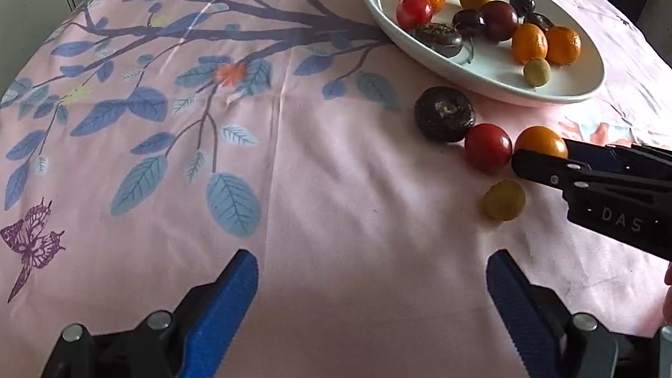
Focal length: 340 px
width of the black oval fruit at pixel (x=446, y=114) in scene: 3.9 centimeters.
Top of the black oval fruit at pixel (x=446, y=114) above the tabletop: 2.0 centimeters.
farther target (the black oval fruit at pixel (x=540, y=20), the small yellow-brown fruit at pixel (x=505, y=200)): The black oval fruit.
